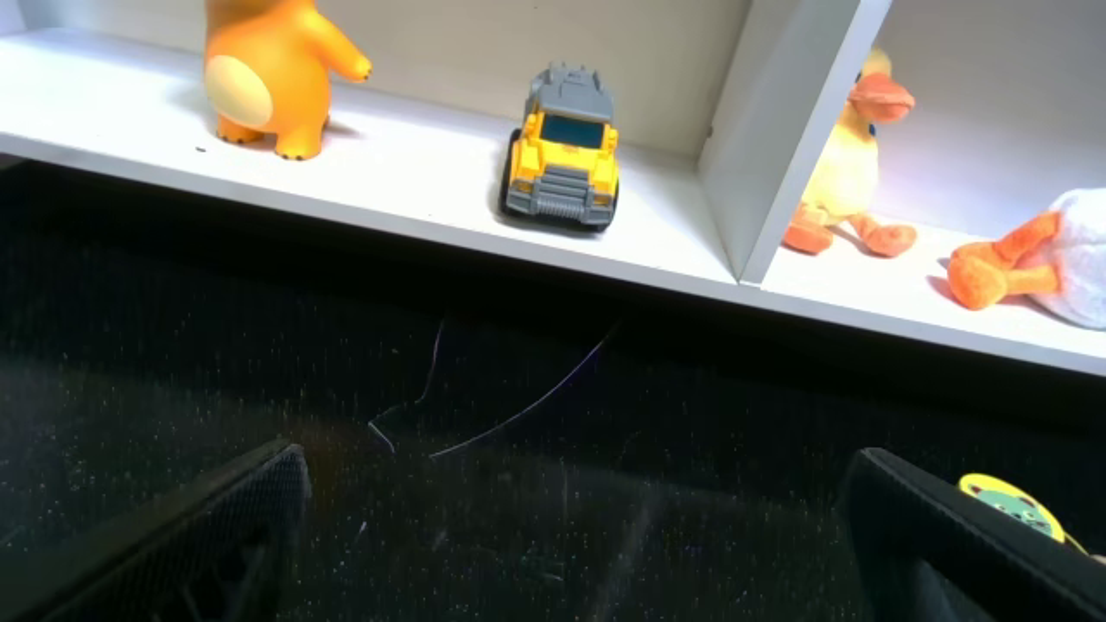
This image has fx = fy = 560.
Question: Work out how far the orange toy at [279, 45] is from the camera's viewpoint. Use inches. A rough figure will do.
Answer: That's 11 in.

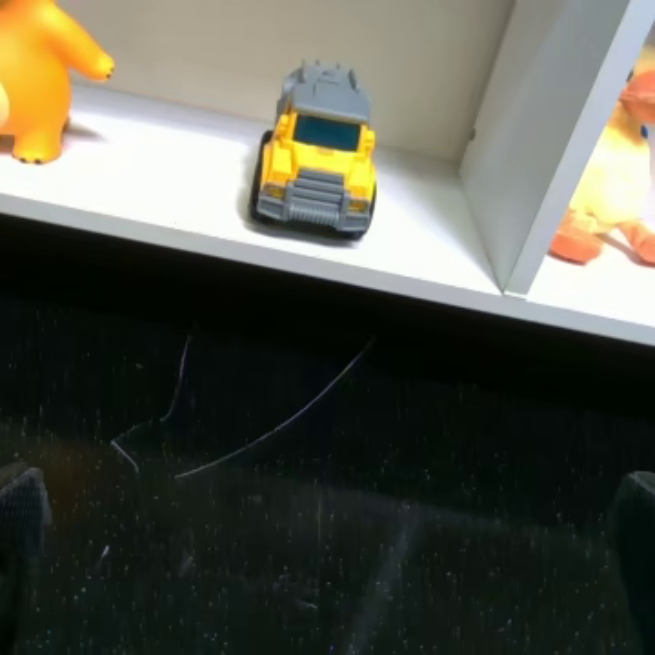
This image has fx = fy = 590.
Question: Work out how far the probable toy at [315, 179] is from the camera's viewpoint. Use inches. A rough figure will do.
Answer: That's 11 in.

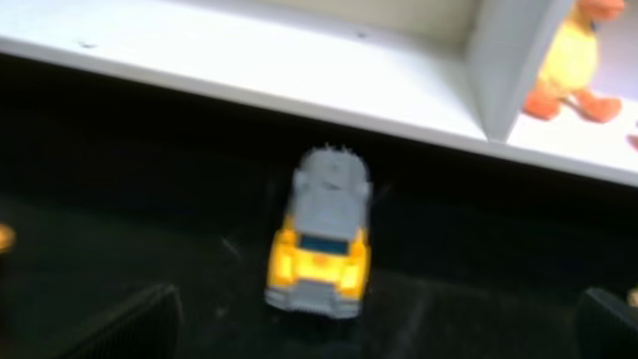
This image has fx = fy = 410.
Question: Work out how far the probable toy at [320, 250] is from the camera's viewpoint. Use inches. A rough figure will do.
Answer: That's 10 in.

